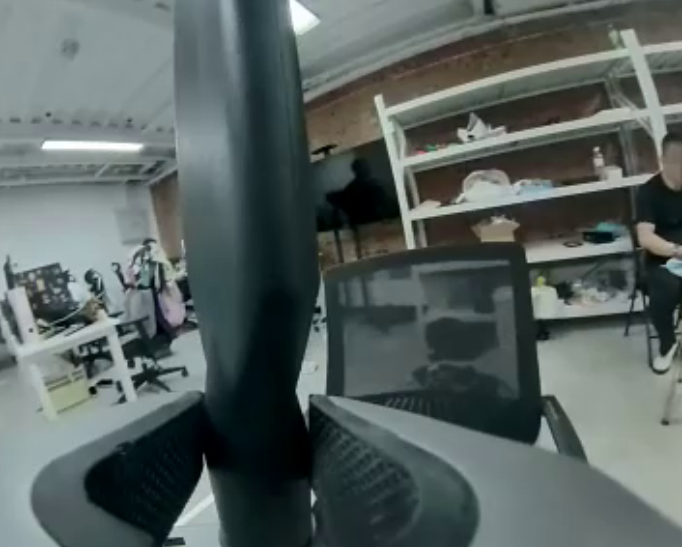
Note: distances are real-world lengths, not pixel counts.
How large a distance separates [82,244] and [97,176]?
121.6 centimetres

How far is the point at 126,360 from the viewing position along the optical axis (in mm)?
1834

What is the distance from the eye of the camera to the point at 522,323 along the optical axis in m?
0.627

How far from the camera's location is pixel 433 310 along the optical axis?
71.1cm

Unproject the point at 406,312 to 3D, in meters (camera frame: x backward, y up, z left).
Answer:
(-0.729, -0.093, -0.160)

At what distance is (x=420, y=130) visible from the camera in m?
2.776

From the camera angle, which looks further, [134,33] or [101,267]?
[101,267]

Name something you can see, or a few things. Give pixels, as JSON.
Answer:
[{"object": "dark nozzle", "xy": [246, 236]}]

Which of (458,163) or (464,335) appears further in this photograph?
(458,163)

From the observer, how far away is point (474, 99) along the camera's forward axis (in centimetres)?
226.1

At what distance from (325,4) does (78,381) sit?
3943 millimetres

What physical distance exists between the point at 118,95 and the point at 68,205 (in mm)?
2589

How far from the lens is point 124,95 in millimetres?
2271

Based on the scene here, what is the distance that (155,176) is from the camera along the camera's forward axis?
175.96 inches

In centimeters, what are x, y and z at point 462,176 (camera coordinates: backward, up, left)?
(-273.1, 88.6, -118.0)

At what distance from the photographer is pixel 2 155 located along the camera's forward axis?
1.980 m

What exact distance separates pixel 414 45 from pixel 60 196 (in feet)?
18.050

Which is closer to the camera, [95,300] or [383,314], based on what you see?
[383,314]
